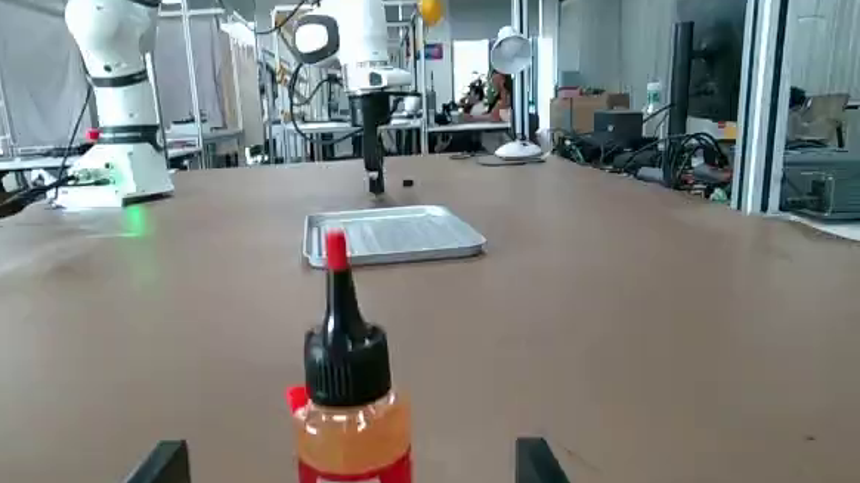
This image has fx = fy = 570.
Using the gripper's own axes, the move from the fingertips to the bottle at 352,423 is 1 mm to the left, 10 mm up and 10 mm back.
